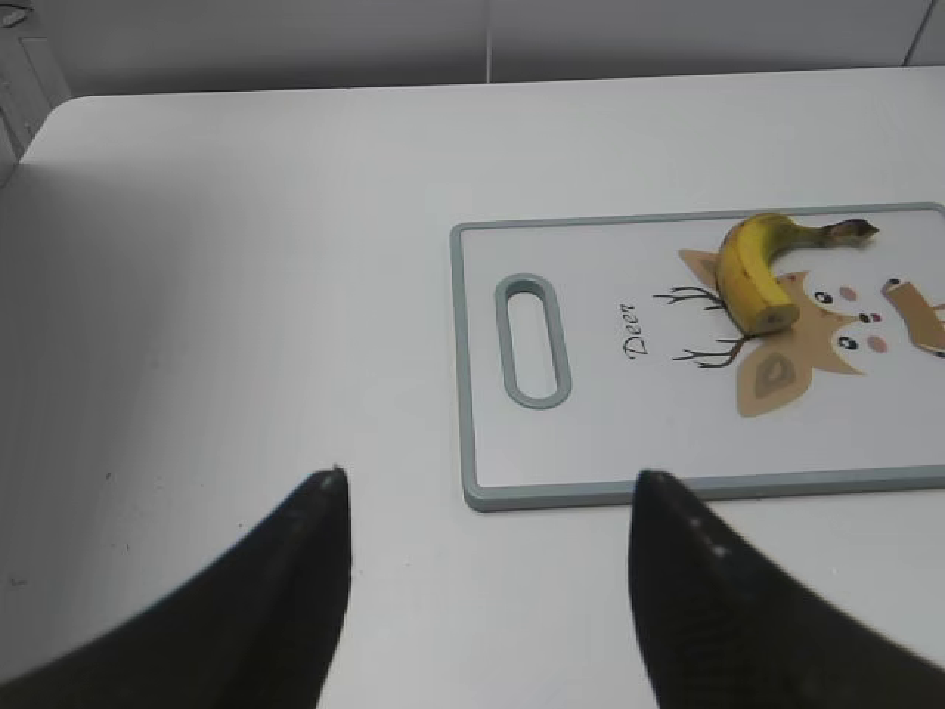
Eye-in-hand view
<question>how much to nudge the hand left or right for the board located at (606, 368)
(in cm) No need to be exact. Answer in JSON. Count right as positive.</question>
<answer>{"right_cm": 8}</answer>
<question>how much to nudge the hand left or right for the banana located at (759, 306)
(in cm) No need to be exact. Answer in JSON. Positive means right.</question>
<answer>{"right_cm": 17}</answer>
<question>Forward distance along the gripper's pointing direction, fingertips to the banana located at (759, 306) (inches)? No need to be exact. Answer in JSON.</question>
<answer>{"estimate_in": 12}</answer>
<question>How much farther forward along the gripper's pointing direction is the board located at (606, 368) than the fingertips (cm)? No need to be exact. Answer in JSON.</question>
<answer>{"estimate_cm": 30}</answer>
